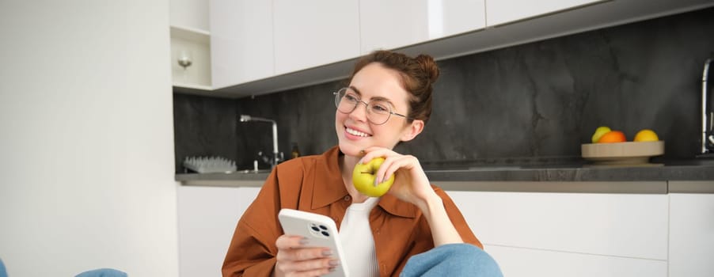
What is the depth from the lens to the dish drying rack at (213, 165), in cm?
279.7
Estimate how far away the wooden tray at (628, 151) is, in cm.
155.3
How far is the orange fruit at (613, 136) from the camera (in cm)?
161.4
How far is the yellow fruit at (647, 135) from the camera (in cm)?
159.4
